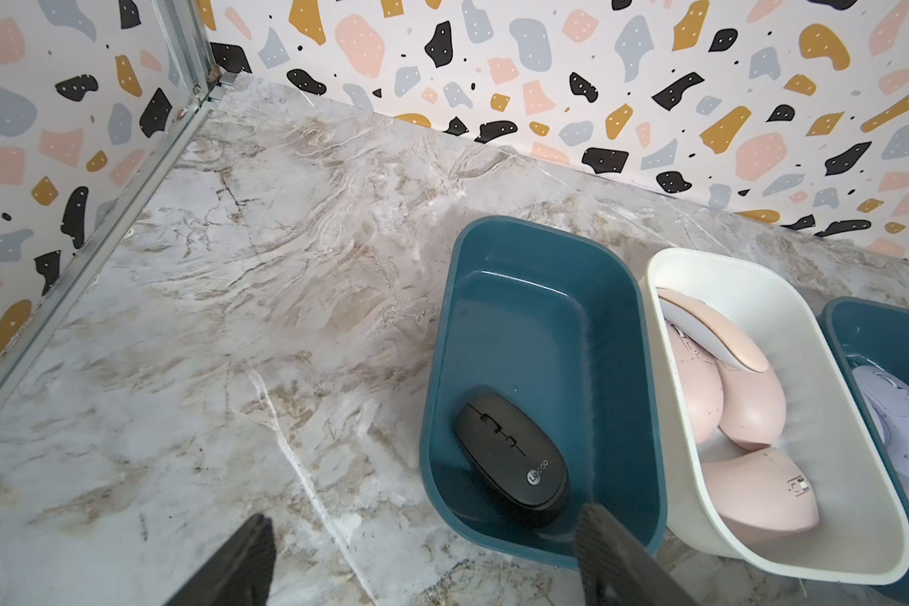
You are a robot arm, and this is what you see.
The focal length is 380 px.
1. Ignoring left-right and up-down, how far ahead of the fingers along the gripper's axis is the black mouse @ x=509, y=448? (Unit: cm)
about 14.5 centimeters
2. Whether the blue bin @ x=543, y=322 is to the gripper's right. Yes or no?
yes
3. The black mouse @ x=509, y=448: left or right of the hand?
right
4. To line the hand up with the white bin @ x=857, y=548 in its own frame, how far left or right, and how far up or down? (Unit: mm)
317 millimeters to the right; 174 millimeters down
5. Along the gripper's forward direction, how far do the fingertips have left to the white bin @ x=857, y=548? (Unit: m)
about 0.108 meters
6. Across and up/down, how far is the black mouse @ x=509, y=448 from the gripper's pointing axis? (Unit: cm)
6.7 centimeters to the right; 11.9 centimeters down
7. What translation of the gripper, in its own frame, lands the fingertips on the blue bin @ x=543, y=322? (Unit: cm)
12.0 centimeters to the right; 8.0 centimeters down; 25.8 centimeters forward
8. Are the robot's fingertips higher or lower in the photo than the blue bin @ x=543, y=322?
lower
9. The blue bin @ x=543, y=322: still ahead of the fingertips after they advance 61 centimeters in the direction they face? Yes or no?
no
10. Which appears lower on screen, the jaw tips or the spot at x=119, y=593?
the spot at x=119, y=593
